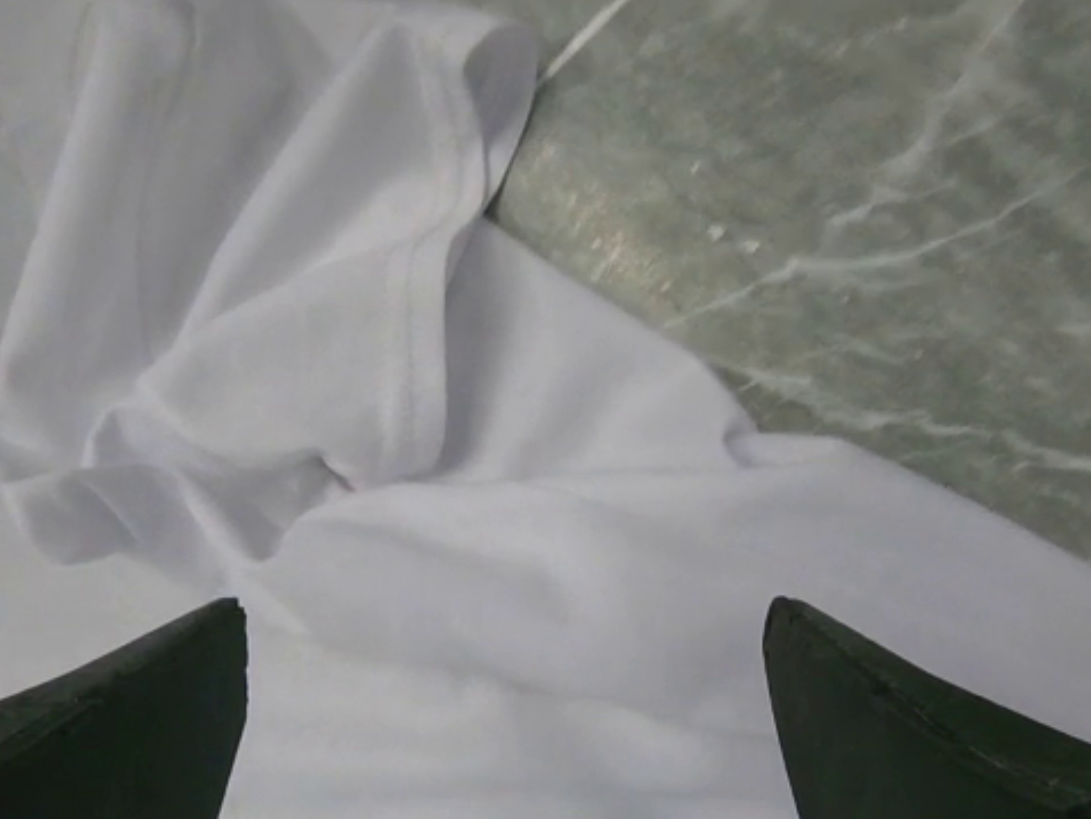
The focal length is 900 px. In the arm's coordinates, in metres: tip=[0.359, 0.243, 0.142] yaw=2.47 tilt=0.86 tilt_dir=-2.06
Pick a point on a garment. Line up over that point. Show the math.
Garment: pixel (281, 382)
Going straight down, the gripper lands at: (592, 563)
Error right in the image ≈ -0.085 m
Error up in the image ≈ 0.049 m
Image right, in the arm's axes = (cos(yaw), sin(yaw)) = (cos(2.47), sin(2.47)) = (-0.783, 0.622)
Image up, in the arm's axes = (-sin(yaw), cos(yaw)) = (-0.622, -0.783)
Move = error right × image right + error up × image up = -0.085 × (-0.783, 0.622) + 0.049 × (-0.622, -0.783) = (0.036, -0.091) m
Goal = tip + move = (0.359, 0.243) + (0.036, -0.091) = (0.395, 0.152) m
Length of the move = √(0.036² + (-0.091)²) = 0.098 m
Already lined up (within 0.02 m)? 0.098 ≥ 0.02, so no
